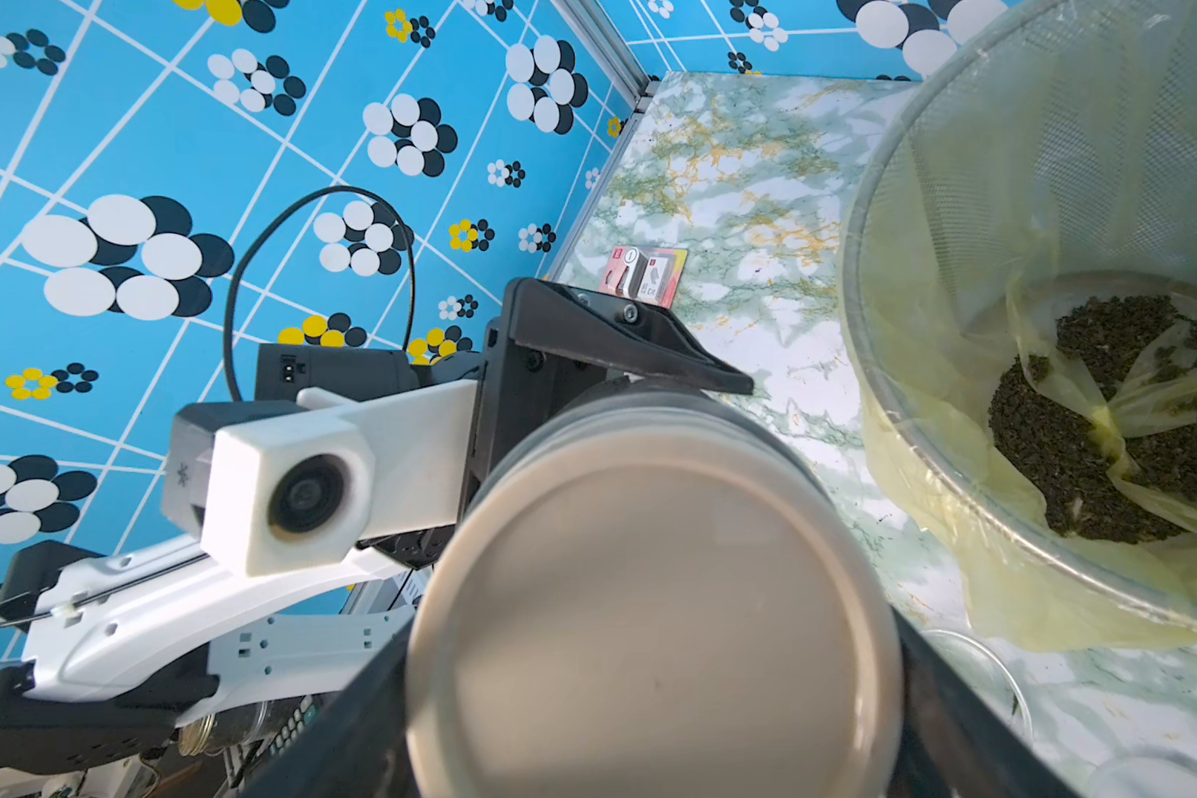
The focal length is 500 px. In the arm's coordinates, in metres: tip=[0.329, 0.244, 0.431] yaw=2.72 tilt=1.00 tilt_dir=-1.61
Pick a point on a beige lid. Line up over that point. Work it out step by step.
Beige lid: at (654, 645)
Where the gripper would land: (633, 636)
Offset right in the image ≈ 0.013 m
Offset up in the image ≈ 0.000 m
Image right, in the arm's axes = (cos(yaw), sin(yaw)) = (cos(2.72), sin(2.72)) = (-0.912, 0.409)
Image up, in the arm's axes = (-sin(yaw), cos(yaw)) = (-0.409, -0.912)
Move = offset right * image right + offset up * image up = 0.013 * (-0.912, 0.409) + 0.000 * (-0.409, -0.912) = (-0.012, 0.005) m
Target = tip + move = (0.329, 0.244) + (-0.012, 0.005) = (0.317, 0.249) m
Distance to move = sqrt((-0.012)^2 + 0.005^2) = 0.013 m
Lined up already (within 0.02 m)? 0.013 < 0.02, so yes
